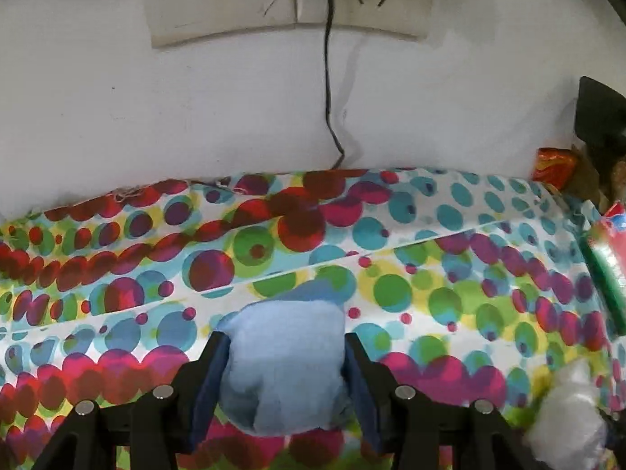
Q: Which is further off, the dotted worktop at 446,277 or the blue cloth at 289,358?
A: the dotted worktop
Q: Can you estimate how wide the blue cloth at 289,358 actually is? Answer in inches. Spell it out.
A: two inches
